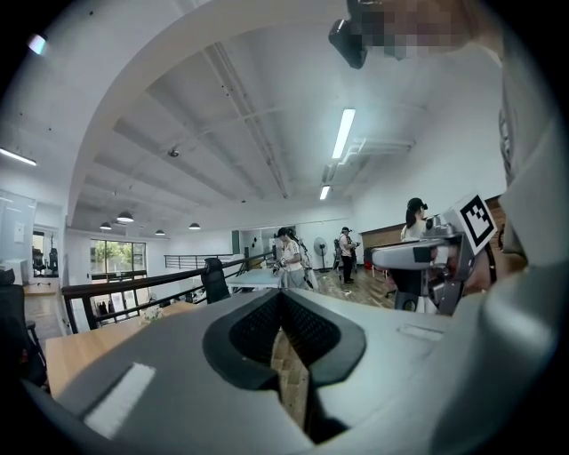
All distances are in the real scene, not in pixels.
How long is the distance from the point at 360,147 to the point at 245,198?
5289 millimetres

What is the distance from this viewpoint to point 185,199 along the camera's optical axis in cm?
508.4

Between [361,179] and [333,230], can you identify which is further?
[333,230]

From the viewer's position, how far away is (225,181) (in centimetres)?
457.7

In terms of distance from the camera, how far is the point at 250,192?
570.6 cm

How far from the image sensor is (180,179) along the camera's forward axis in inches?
150.27

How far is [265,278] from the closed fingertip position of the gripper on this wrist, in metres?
2.100

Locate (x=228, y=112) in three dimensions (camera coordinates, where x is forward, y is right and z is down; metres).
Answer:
(1.917, -0.984, -2.090)

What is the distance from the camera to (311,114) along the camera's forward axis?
6.663 feet

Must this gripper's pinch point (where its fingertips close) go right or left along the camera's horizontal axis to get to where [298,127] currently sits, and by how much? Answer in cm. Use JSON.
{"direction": "right", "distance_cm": 30.9}

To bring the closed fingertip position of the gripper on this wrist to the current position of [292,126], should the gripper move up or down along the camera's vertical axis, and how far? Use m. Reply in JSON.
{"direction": "up", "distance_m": 2.072}

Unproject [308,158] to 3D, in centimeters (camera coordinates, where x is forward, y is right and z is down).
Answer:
(343.7, 72.3, -187.4)

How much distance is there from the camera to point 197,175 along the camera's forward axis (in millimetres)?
3827

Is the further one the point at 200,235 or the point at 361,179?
the point at 200,235

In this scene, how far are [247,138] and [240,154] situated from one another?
62.6 cm

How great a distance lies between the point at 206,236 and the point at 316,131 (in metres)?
6.574

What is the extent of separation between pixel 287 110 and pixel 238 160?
199.2cm

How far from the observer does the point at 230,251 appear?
627.0 centimetres

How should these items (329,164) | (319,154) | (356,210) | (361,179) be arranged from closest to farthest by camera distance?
1. (329,164)
2. (319,154)
3. (361,179)
4. (356,210)

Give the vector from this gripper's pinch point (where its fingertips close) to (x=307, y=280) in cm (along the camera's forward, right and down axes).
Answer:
(207.8, 41.1, 87.9)

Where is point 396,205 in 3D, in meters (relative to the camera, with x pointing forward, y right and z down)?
(3.017, 3.108, -0.565)

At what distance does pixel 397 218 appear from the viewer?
3012 millimetres

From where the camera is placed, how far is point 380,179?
3.498 meters

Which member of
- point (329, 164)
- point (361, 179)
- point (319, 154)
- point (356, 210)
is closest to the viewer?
point (329, 164)

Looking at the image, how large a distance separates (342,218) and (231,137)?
17.766 feet

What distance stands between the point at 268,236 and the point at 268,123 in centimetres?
528.2
